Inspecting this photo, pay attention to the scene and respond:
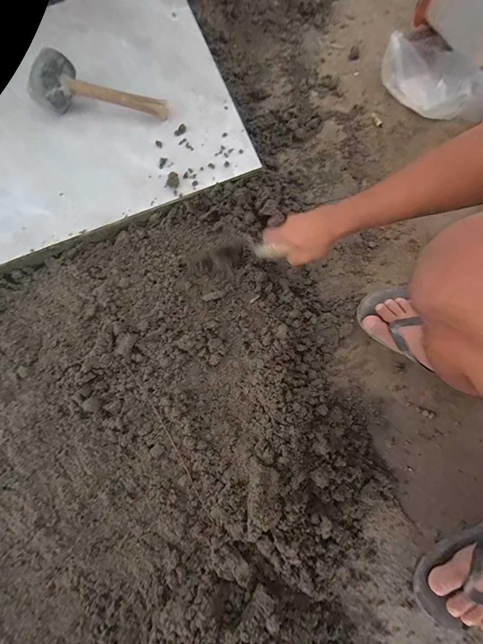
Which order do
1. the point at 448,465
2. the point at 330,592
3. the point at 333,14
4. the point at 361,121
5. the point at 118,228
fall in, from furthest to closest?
the point at 333,14 > the point at 361,121 > the point at 118,228 > the point at 448,465 > the point at 330,592

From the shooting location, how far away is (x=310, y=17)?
0.72m

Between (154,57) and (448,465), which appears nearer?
(448,465)

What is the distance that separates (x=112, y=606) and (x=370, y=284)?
0.71 metres

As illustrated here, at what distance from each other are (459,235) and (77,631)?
0.73 metres

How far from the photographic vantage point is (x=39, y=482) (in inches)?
19.98

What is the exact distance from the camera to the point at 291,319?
1.791ft

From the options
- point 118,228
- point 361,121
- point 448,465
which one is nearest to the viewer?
point 448,465

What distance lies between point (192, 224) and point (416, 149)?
514 mm

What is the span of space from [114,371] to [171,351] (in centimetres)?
11.9

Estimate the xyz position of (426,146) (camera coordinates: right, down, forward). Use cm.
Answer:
(40.1, -38.1, 62.7)

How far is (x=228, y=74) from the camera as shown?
69.7 cm

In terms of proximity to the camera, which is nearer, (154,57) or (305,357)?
(305,357)

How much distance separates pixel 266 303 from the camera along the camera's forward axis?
55.8 cm

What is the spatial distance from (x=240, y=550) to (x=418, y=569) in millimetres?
286

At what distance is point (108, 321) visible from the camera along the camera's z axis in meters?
0.55

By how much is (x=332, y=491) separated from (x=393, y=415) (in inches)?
6.96

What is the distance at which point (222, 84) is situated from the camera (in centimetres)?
63.1

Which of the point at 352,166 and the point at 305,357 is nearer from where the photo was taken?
the point at 305,357

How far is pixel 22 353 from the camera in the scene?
0.56 m

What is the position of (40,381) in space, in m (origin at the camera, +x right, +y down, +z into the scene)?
(-0.380, 0.112, 0.547)

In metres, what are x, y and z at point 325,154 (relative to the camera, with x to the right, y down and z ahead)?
(0.190, -0.379, 0.657)

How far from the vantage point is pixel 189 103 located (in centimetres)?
63.8
